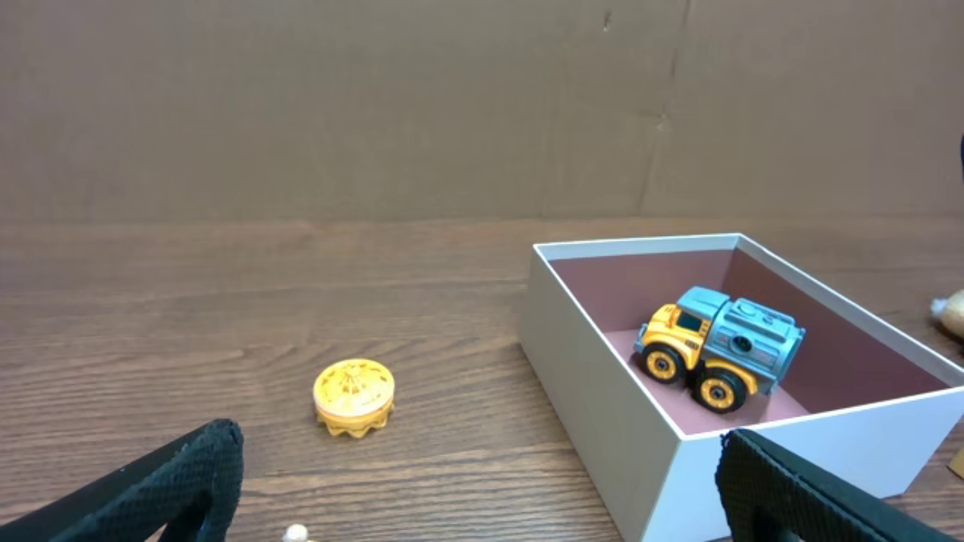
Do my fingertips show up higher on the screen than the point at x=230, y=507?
Yes

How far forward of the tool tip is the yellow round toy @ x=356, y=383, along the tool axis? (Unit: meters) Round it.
Around 0.18 m

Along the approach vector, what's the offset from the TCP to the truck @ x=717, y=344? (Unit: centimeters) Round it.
Around 22 cm

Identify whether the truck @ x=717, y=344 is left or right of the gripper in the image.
Right

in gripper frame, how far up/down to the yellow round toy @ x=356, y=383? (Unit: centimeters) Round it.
Down by 13 cm

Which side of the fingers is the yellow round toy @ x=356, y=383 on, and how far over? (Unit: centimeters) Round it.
Left by 8 cm

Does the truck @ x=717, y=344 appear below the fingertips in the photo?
No

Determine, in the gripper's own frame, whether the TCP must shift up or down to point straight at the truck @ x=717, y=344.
Down

